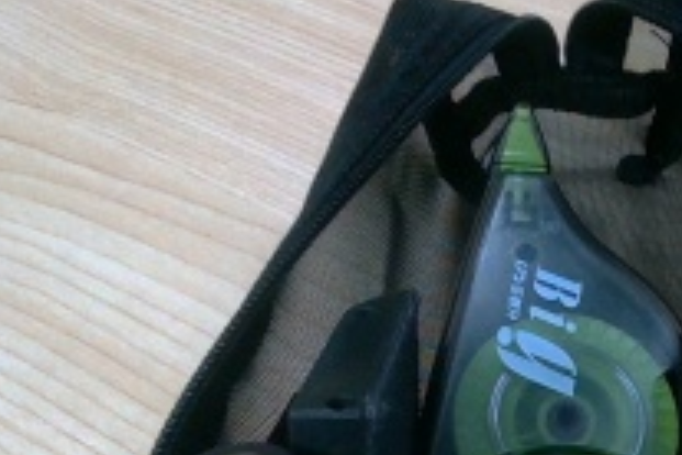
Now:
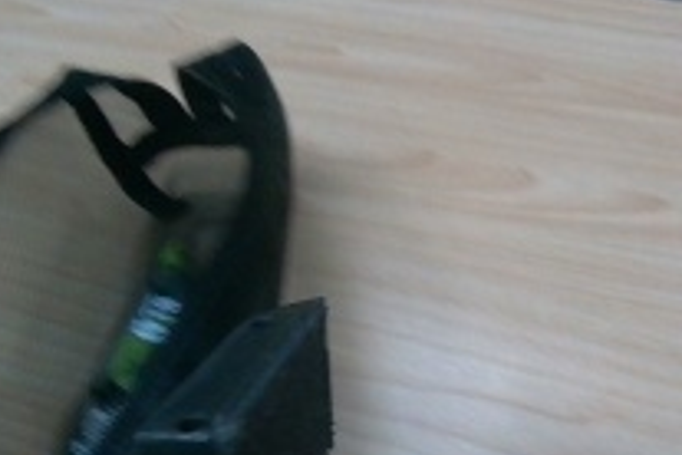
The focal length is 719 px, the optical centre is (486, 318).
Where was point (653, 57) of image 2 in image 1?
out of view
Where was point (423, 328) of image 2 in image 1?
out of view
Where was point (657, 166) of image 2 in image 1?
out of view
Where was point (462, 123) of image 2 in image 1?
out of view
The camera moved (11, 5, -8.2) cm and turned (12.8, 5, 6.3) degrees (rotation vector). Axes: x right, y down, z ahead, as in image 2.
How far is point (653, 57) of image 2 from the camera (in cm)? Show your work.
In image 1: out of view, so can't triangulate
Depth ≈ 31.4 cm
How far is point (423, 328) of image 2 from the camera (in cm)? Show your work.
In image 1: out of view, so can't triangulate
Depth ≈ 23.2 cm
